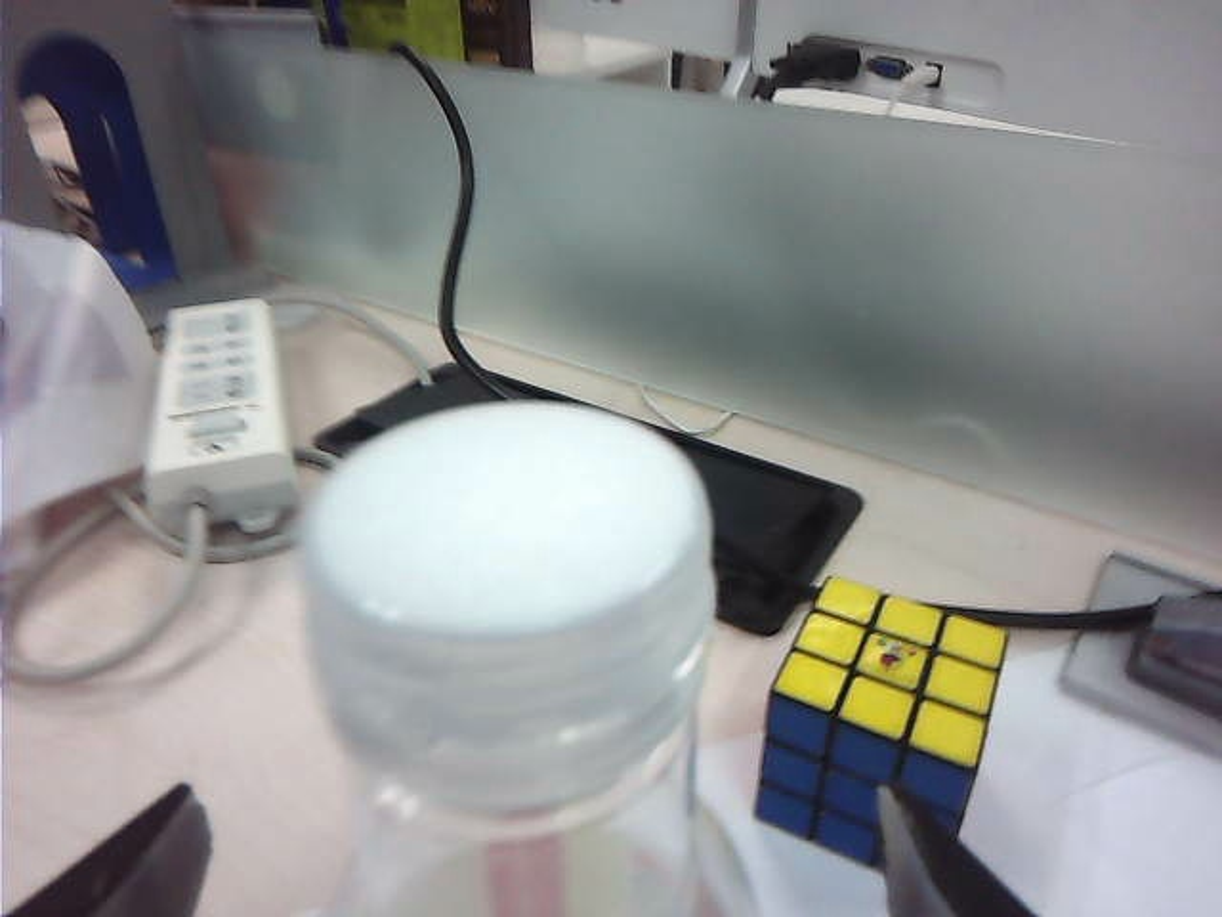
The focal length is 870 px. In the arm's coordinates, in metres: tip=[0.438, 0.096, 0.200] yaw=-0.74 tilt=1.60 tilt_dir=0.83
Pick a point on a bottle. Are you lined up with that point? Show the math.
Bottle: at (506, 554)
Where the gripper would land, going straight down: (540, 793)
Error right in the image: about -0.002 m
Error up in the image: about -0.004 m
Image right, in the arm's axes = (cos(yaw), sin(yaw)) = (cos(-0.74), sin(-0.74)) = (0.738, -0.674)
Image up, in the arm's axes = (-sin(yaw), cos(yaw)) = (0.674, 0.738)
Move = error right * image right + error up * image up = -0.002 * (0.738, -0.674) + (-0.004) * (0.674, 0.738) = (-0.004, -0.002) m
Goal = tip + move = (0.438, 0.096) + (-0.004, -0.002) = (0.434, 0.094) m
Length of the move = sqrt((-0.004)^2 + (-0.002)^2) = 0.004 m
Lined up (within 0.02 m)? 0.004 < 0.02, so yes
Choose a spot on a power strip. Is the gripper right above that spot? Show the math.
Power strip: at (218, 444)
Where the gripper would land, going straight down: (540, 793)
Error right in the image: about -0.170 m
Error up in the image: about 0.260 m
Image right, in the arm's axes = (cos(yaw), sin(yaw)) = (cos(-0.74), sin(-0.74)) = (0.738, -0.674)
Image up, in the arm's axes = (-sin(yaw), cos(yaw)) = (0.674, 0.738)
Move = error right * image right + error up * image up = -0.170 * (0.738, -0.674) + 0.260 * (0.674, 0.738) = (0.050, 0.306) m
Goal = tip + move = (0.438, 0.096) + (0.050, 0.306) = (0.488, 0.402) m
Length of the move = sqrt(0.050^2 + 0.306^2) = 0.310 m
Lined up (within 0.02 m)? 0.310 >= 0.02, so no
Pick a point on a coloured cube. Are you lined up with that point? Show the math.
Coloured cube: at (884, 686)
Where the gripper would land, going straight down: (540, 793)
Error right in the image: about 0.080 m
Error up in the image: about 0.118 m
Image right, in the arm's axes = (cos(yaw), sin(yaw)) = (cos(-0.74), sin(-0.74)) = (0.738, -0.674)
Image up, in the arm's axes = (-sin(yaw), cos(yaw)) = (0.674, 0.738)
Move = error right * image right + error up * image up = 0.080 * (0.738, -0.674) + 0.118 * (0.674, 0.738) = (0.139, 0.033) m
Goal = tip + move = (0.438, 0.096) + (0.139, 0.033) = (0.577, 0.129) m
Length of the move = sqrt(0.139^2 + 0.033^2) = 0.143 m
Lined up (within 0.02 m)? 0.143 >= 0.02, so no
